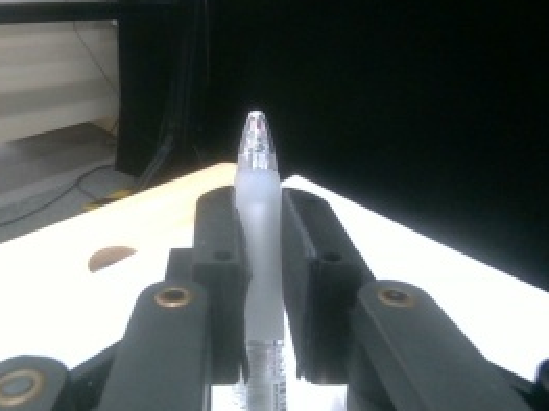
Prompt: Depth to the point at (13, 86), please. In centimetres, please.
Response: 131 cm

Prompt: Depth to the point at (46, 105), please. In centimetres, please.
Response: 144 cm

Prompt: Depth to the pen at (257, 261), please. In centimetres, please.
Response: 9 cm

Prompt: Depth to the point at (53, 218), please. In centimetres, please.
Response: 144 cm

